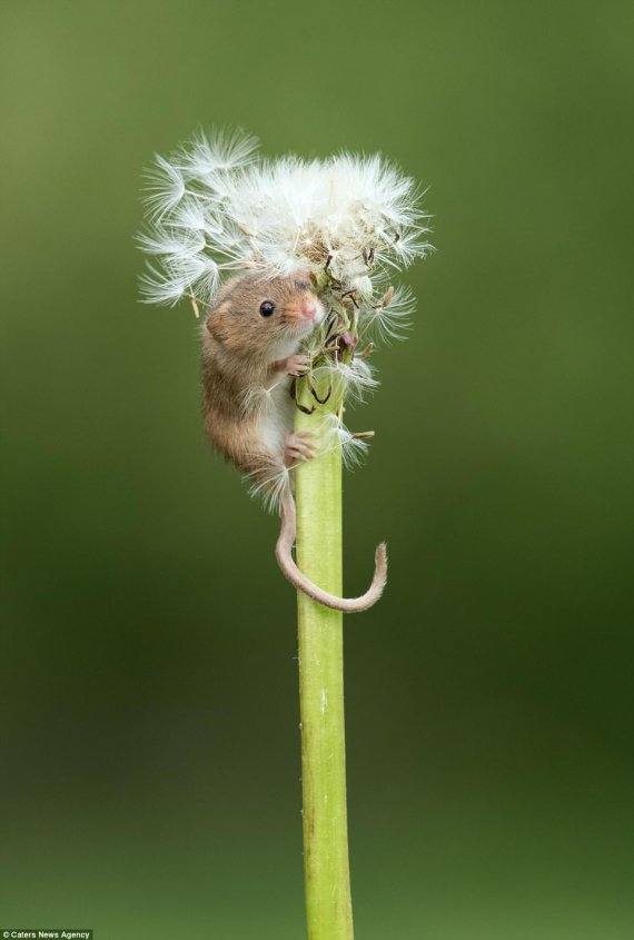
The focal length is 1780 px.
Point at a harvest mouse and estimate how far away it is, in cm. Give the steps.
Pixel: (266, 402)
Edge pixels: (239, 275), (319, 602)
Size in pixels = sqrt((319 - 239)^2 + (602 - 275)^2) = 337 px
True size ≈ 5.7 cm
Depth = focal length * true size / size in pixels = 1780 * 5.7 / 337 = 30.1 cm
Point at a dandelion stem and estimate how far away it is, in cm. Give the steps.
Pixel: (323, 693)
Edge pixels: (305, 386), (327, 938)
Size in pixels = sqrt((327 - 305)^2 + (938 - 386)^2) = 552 px
True size ≈ 8.8 cm
Depth = focal length * true size / size in pixels = 1780 * 8.8 / 552 = 28.4 cm
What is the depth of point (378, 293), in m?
0.30
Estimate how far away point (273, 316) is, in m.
0.29
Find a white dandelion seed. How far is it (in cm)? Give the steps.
Pixel: (281, 214)
Edge pixels: (146, 200), (426, 223)
Size in pixels = sqrt((426 - 146)^2 + (223 - 200)^2) = 281 px
True size ≈ 4.7 cm
Depth = focal length * true size / size in pixels = 1780 * 4.7 / 281 = 29.8 cm
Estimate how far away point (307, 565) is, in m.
0.29
